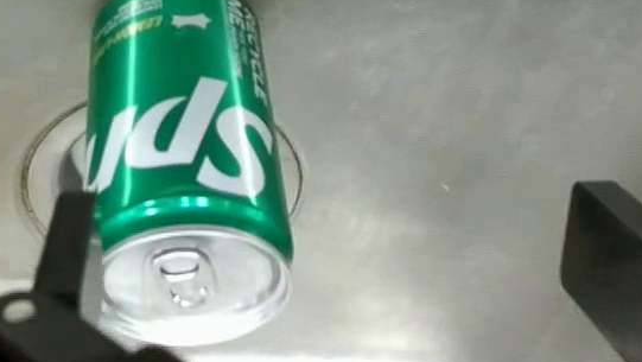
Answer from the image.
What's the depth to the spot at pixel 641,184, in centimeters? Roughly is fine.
About 34 cm.
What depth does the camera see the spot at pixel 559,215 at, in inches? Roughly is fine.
About 15 in.
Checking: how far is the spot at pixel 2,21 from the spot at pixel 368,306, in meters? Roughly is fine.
About 0.22 m.
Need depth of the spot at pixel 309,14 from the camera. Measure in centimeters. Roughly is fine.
About 29 cm.
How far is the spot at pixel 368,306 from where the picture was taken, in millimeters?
About 420 mm.
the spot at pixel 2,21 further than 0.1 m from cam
Yes.
